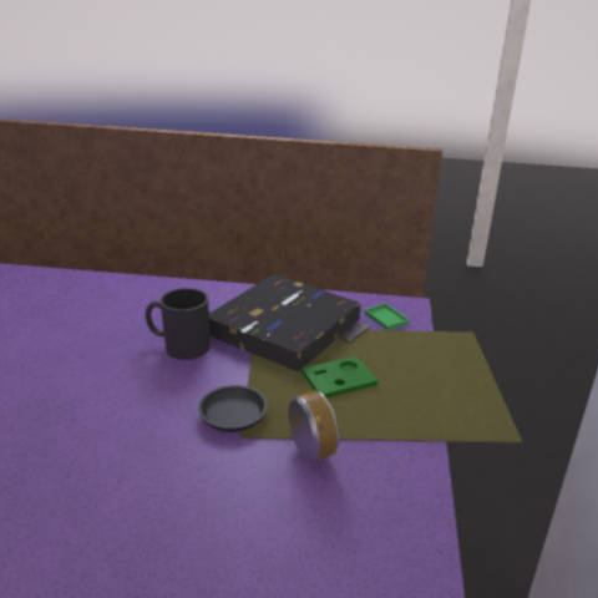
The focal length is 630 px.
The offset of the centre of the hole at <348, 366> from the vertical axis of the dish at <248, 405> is 200 millimeters.
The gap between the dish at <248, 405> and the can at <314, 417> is 45 millimeters.
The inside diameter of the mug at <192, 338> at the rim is 68 millimeters.
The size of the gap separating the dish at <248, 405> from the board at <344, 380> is 80 millimeters.
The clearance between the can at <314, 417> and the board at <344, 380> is 73 millimeters.
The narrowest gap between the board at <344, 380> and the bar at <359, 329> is 50 millimeters.
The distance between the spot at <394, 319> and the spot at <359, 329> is 82 millimeters.
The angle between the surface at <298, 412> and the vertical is 1 degree.
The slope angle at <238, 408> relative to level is 0 degrees.
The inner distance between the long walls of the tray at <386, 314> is 44 millimeters.
